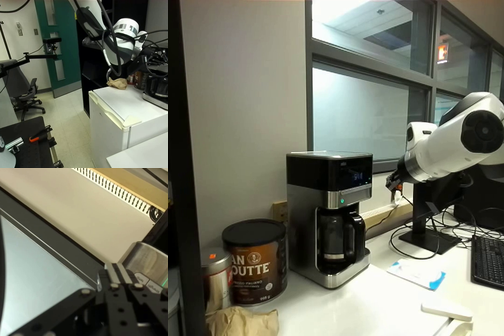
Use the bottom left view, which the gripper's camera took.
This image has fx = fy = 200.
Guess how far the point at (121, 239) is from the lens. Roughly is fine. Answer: 57 centimeters
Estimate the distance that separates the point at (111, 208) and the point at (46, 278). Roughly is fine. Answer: 30 centimeters
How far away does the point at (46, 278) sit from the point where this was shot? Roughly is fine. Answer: 64 centimeters
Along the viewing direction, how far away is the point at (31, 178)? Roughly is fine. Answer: 67 centimeters
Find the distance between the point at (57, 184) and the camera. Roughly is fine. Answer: 65 centimeters
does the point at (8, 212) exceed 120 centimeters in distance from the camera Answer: no
